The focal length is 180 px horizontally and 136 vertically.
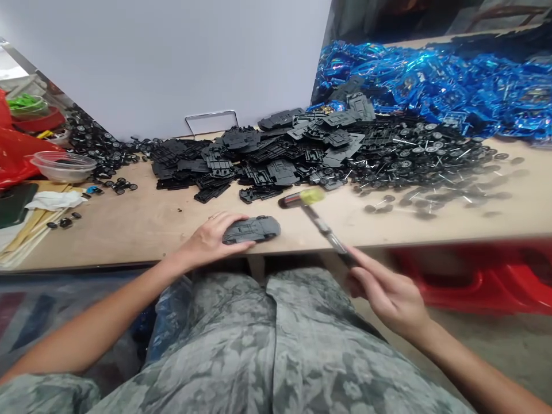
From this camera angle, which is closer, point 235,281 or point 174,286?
point 235,281

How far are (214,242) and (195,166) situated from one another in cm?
29.7

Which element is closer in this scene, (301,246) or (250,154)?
(301,246)

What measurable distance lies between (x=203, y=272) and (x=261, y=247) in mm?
185

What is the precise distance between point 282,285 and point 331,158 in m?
0.38

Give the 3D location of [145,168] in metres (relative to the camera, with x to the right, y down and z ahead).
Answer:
(-0.381, -0.152, 0.473)

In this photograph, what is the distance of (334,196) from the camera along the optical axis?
43.1 cm

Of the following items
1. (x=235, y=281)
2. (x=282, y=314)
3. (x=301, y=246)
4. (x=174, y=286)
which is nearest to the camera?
(x=282, y=314)

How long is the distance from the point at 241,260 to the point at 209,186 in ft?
0.97

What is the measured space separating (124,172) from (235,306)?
0.55 metres

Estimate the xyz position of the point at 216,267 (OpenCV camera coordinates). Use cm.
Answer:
(-14.4, 19.4, 41.5)

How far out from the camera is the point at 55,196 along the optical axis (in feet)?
1.20

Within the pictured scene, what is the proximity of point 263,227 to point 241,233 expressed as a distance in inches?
1.80

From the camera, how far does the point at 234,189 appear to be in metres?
0.42

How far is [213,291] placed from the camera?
0.40 metres

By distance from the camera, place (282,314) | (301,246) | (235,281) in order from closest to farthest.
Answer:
(282,314), (301,246), (235,281)

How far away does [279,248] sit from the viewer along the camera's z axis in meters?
0.35

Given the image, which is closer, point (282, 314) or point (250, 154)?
point (282, 314)

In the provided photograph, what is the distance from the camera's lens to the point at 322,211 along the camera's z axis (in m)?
0.41

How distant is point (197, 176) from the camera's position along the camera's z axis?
43.7cm

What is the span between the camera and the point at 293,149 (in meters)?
0.45

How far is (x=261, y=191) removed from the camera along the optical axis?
1.361 feet

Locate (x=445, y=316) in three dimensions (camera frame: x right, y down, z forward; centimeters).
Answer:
(80.2, 70.2, 99.7)
